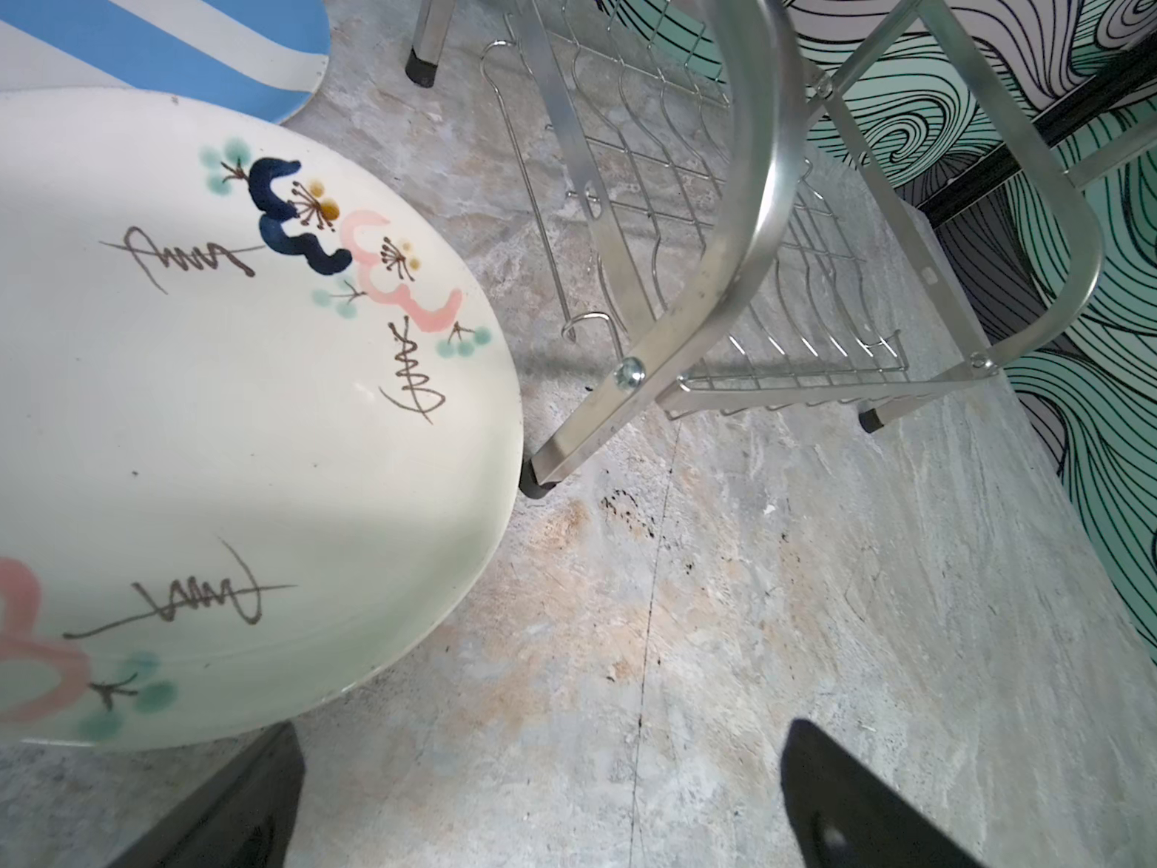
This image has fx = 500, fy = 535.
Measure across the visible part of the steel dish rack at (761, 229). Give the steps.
True size ≈ 30.7 cm
Edge pixels: (545, 247), (1083, 199)
Apparent size = √((1083 - 545)² + (247 - 199)²) = 540 px
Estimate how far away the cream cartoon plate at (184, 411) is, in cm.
15.1
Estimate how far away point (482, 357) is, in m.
0.207
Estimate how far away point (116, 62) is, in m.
0.189
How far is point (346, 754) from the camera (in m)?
0.150
